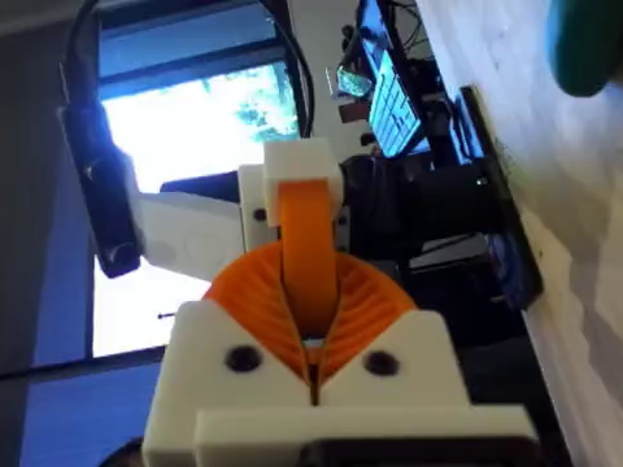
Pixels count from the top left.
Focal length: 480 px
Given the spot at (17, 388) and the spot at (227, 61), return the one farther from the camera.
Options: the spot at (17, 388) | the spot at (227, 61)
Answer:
the spot at (227, 61)
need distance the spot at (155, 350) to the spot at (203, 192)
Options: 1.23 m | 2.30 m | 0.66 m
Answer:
2.30 m
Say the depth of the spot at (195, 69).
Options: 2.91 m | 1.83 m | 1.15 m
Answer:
2.91 m
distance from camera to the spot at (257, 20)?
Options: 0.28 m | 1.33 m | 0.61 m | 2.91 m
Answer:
2.91 m
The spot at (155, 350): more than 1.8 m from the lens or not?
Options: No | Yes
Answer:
Yes
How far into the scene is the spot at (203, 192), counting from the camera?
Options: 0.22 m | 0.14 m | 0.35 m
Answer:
0.35 m
